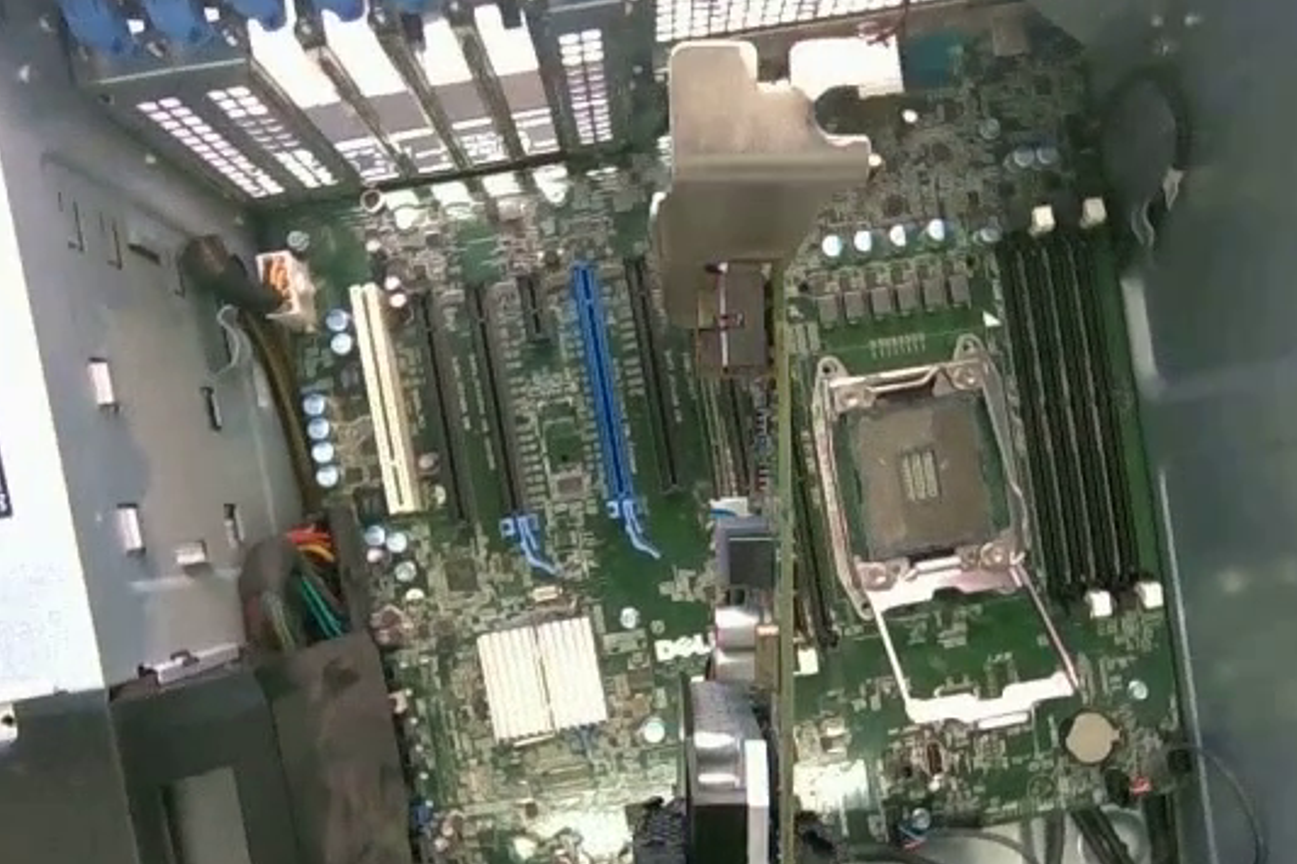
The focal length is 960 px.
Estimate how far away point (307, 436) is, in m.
0.369
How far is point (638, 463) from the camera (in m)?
0.372
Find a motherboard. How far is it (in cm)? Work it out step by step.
Position in the image: (531, 444)
Opposite edges: (365, 544), (1132, 396)
Span in pixels = sqrt((1132 - 365)^2 + (544 - 396)^2) = 781 px
Actual span ≈ 30.4 cm
Distance = focal length * actual span / span in pixels = 960 * 30.4 / 781 = 37.4 cm
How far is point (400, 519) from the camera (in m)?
0.369
